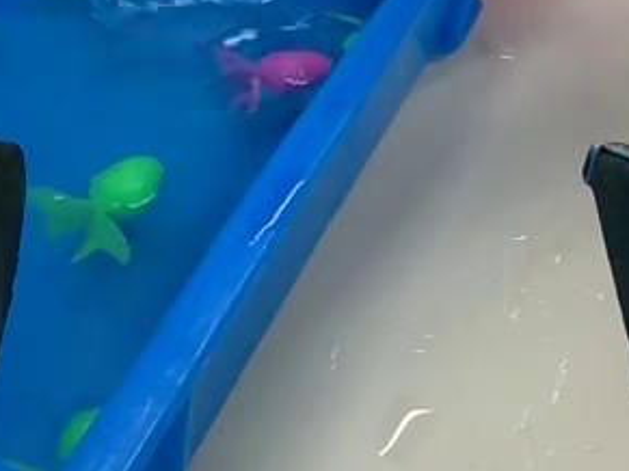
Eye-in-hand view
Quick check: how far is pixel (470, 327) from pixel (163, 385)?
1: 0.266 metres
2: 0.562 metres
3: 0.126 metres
3
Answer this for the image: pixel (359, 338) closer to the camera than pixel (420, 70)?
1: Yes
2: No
1
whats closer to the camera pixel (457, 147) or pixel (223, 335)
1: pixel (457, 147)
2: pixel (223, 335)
2
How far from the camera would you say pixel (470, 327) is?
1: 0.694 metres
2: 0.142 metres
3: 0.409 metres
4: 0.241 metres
4
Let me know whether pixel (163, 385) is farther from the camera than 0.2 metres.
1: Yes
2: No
2
